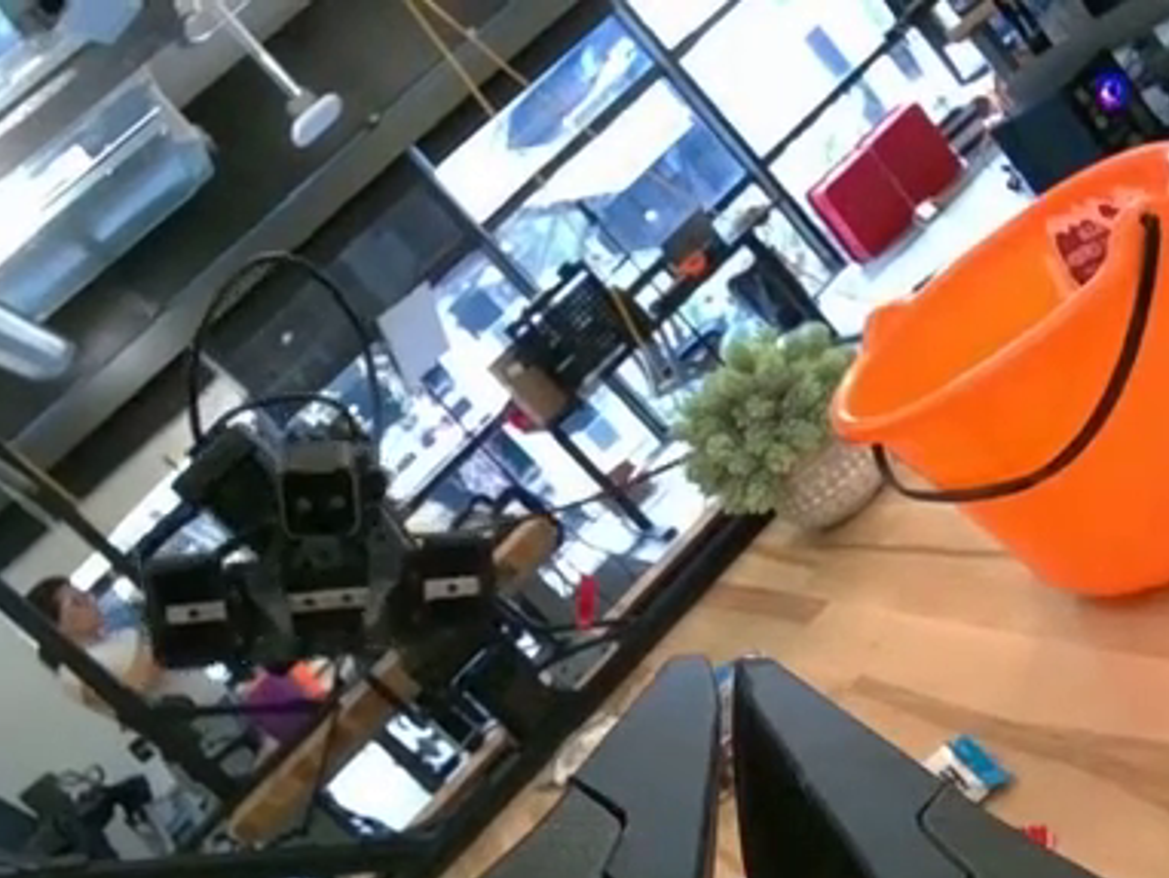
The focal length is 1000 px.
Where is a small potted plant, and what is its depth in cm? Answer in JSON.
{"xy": [772, 463], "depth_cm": 66.9}
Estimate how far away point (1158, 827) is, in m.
0.316
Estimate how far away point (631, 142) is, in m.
4.637
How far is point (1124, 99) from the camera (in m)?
3.383
